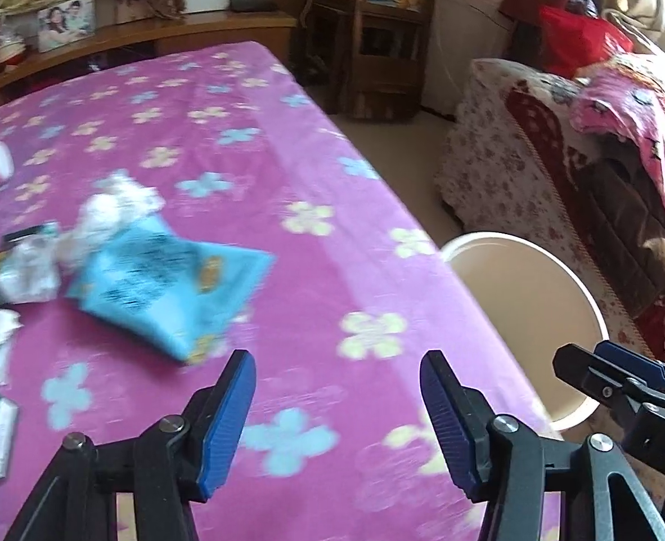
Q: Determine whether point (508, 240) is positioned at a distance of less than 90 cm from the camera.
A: yep
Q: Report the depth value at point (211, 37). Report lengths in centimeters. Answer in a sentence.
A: It's about 103.5 cm away.
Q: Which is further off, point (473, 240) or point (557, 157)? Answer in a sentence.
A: Point (557, 157) sits farther back.
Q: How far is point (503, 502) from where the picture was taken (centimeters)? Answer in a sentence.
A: It's roughly 5.0 cm from the lens.
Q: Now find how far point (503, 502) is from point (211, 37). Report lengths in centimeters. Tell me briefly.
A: About 143.9 cm apart.
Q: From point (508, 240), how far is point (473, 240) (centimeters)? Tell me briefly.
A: roughly 5.8 cm
